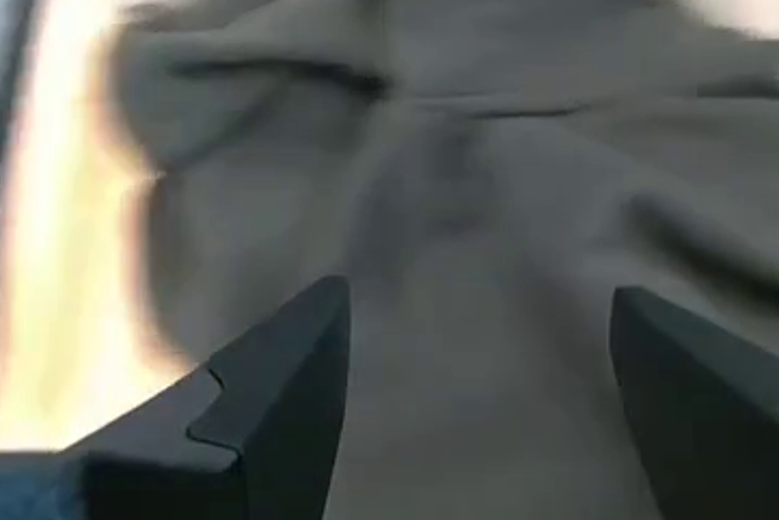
**Question:** So, is the olive-grey garment at 419,169 more than 1.5 inches away from the straight line the gripper's pointing along?
**Answer:** no

**Question:** Does forward motion of 3 inches put the gripper's fingertips on the near side of the point level with the olive-grey garment at 419,169?
**Answer:** yes

